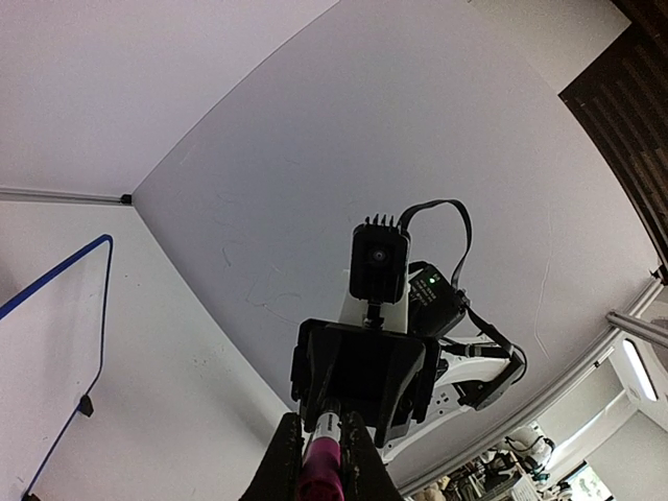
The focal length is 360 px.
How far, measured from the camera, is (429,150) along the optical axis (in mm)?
729

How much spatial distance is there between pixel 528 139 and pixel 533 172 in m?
0.08

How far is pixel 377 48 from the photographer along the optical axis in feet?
2.43

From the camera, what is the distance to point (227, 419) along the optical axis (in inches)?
22.74

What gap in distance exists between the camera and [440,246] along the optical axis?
0.73 m

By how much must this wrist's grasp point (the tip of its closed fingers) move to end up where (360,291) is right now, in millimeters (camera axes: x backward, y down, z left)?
(-137, -21, -23)

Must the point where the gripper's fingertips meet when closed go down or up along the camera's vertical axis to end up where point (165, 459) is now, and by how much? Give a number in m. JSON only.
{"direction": "down", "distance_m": 0.251}

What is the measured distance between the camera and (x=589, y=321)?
66.8cm

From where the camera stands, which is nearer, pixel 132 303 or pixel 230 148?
pixel 132 303

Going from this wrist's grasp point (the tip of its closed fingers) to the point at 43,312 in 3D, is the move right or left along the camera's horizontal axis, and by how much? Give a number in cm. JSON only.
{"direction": "left", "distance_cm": 22.8}

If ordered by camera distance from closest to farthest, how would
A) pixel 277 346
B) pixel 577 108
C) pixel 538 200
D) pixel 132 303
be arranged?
pixel 132 303 < pixel 538 200 < pixel 277 346 < pixel 577 108

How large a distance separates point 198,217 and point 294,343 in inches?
14.94

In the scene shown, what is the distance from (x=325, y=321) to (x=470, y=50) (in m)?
0.76

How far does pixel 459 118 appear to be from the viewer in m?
0.71

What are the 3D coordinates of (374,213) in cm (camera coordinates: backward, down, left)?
(-75.6, -6.5, -10.5)

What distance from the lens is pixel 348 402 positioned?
22.6 cm

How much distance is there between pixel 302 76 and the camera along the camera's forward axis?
77.5cm

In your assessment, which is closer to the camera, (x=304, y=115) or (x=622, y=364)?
(x=304, y=115)

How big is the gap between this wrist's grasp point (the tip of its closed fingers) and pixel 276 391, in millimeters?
763

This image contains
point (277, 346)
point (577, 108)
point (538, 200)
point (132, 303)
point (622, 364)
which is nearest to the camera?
point (132, 303)

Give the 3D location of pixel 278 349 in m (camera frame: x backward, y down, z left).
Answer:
(-0.802, 0.246, 0.110)

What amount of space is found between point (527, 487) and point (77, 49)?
248.9 centimetres

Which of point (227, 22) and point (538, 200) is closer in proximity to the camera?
point (227, 22)

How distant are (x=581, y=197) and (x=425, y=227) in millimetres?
387

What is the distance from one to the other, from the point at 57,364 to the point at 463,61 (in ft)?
2.97

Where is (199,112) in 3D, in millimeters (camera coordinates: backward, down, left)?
(-791, -321, 305)

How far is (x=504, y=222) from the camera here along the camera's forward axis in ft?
2.31
